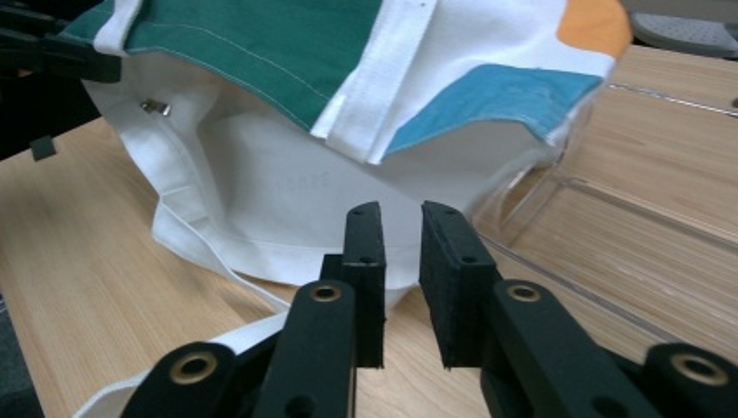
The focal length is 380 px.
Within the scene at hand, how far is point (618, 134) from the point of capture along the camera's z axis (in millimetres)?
320

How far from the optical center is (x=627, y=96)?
0.361m

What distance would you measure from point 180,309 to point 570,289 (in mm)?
241

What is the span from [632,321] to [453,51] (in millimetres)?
176

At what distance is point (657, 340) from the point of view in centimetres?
19.5

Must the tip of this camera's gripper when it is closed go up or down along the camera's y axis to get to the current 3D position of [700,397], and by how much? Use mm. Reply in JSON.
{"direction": "down", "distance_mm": 19}

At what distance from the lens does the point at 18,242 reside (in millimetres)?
301

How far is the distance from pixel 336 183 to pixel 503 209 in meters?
0.122

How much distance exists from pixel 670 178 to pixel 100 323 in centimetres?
40.8

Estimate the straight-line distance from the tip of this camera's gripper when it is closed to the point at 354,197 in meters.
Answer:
0.154

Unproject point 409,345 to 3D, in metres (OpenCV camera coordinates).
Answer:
(0.023, 0.075, 0.208)

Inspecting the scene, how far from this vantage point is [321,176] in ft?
0.918

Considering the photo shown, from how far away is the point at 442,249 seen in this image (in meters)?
0.083

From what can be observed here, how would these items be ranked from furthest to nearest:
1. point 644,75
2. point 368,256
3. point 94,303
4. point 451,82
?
point 644,75 > point 94,303 > point 451,82 > point 368,256

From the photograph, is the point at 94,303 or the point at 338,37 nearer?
the point at 338,37

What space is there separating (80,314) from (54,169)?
20.5 centimetres

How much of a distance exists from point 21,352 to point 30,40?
192 millimetres

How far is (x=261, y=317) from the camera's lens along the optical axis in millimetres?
231

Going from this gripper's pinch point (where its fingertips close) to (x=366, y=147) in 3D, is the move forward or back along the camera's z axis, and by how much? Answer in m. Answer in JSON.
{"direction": "forward", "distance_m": 0.091}

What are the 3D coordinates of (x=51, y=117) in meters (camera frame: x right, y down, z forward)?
(-0.365, -0.105, 0.432)

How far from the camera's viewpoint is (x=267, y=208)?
0.965ft

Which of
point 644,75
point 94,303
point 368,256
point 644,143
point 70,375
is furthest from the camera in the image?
point 644,75

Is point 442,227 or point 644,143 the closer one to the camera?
point 442,227

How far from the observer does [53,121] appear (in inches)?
17.07

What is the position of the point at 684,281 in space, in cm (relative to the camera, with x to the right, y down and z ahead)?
(18.4, 4.2, 21.8)

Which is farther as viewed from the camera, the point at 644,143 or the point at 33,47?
the point at 644,143

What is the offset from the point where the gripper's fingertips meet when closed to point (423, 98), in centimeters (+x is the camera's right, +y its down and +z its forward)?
(2.1, -6.6, 9.1)
